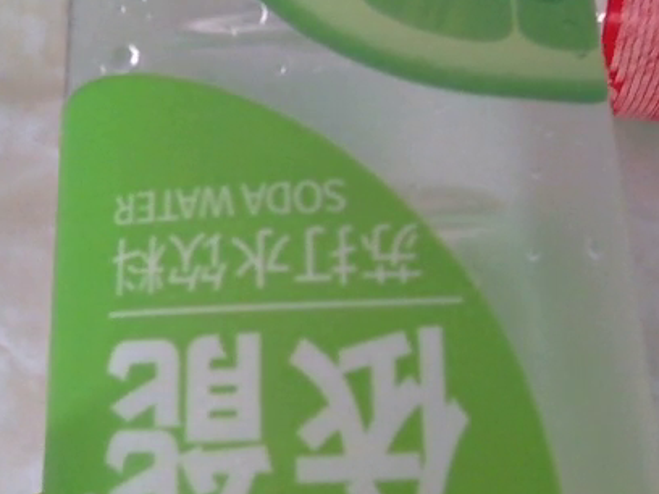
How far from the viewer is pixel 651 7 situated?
0.17 meters

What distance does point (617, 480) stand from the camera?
46mm

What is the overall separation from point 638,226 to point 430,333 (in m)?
0.17

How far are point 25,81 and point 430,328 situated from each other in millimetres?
260

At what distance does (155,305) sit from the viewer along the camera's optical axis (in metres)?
0.05

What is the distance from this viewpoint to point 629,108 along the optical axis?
0.18m

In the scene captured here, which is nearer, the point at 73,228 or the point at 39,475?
the point at 73,228

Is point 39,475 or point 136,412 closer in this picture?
point 136,412

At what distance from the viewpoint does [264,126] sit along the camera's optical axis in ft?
0.19

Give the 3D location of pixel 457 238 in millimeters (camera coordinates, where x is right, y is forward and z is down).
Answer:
(11, 53, -1)

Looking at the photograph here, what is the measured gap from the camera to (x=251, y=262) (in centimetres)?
5.4

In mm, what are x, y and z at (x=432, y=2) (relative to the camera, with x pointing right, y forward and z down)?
(10, 59, -23)

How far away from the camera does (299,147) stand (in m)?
0.06

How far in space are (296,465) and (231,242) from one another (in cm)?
1.9

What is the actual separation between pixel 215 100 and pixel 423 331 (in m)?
0.03

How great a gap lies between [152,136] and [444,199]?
0.088 feet

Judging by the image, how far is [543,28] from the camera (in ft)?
0.19

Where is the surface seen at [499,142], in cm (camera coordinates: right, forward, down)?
(1.5, 5.6, -0.9)

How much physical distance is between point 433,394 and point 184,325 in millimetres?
21

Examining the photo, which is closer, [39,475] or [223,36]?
[223,36]

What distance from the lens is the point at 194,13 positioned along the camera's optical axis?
2.43 inches
